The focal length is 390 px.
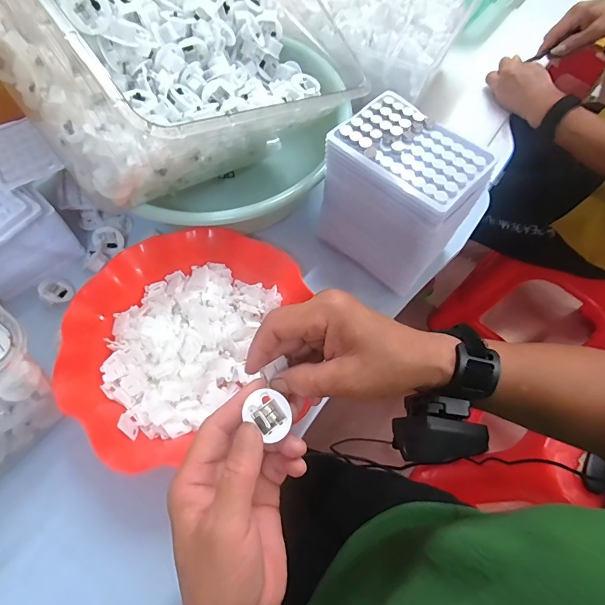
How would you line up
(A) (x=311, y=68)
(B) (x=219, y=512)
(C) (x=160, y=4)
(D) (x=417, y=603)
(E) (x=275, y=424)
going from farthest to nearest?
1. (A) (x=311, y=68)
2. (C) (x=160, y=4)
3. (D) (x=417, y=603)
4. (E) (x=275, y=424)
5. (B) (x=219, y=512)

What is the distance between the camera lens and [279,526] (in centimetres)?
25.2

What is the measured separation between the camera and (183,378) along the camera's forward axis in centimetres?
36.2

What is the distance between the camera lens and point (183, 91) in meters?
0.38

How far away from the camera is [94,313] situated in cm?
36.4

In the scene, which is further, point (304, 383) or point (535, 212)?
point (535, 212)

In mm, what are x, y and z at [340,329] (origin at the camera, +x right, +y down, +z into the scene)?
(23, 16, 239)

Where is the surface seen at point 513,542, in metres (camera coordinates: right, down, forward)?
(0.132, 0.151, 0.245)

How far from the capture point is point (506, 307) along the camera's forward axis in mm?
1297

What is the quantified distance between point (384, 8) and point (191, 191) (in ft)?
1.11

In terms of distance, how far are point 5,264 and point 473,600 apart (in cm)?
48.9

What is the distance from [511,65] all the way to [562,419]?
59.4 cm

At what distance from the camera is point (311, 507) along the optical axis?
488mm

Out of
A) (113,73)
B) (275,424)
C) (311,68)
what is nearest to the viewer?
(275,424)

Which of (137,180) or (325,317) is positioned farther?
(137,180)

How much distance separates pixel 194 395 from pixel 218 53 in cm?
33.6

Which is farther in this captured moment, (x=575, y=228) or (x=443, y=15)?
(x=575, y=228)

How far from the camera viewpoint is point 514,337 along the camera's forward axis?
1308 millimetres

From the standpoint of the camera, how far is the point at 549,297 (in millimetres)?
1198

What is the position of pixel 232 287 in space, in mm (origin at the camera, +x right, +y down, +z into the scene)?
(-73, -15, 407)

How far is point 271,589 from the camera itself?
0.22m

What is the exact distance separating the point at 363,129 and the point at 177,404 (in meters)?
0.30
